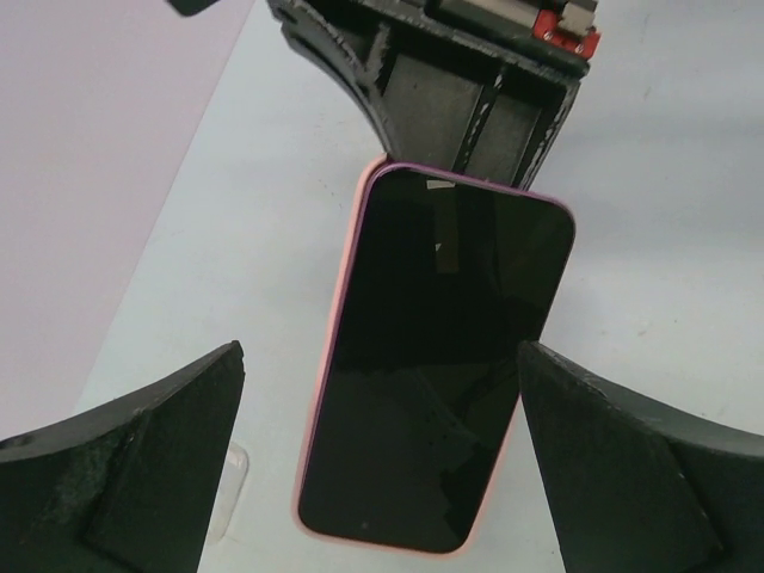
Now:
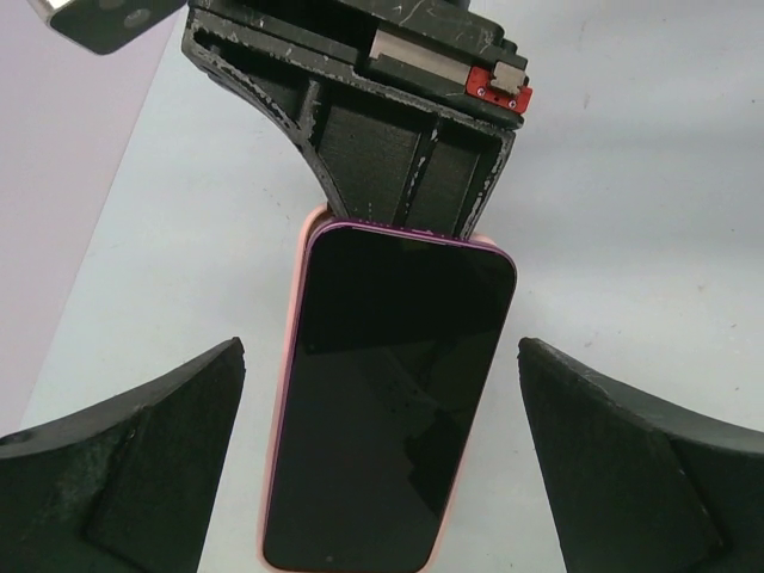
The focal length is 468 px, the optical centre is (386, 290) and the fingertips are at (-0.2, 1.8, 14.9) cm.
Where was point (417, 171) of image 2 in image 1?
[478, 119]
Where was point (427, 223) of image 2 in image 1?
[486, 175]
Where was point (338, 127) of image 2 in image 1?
[403, 75]
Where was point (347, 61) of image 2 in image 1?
[418, 3]
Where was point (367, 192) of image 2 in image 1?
[427, 142]
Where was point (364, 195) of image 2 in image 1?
[424, 144]
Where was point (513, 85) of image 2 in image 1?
[582, 27]
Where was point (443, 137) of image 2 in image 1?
[506, 88]
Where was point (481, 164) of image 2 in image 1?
[543, 117]
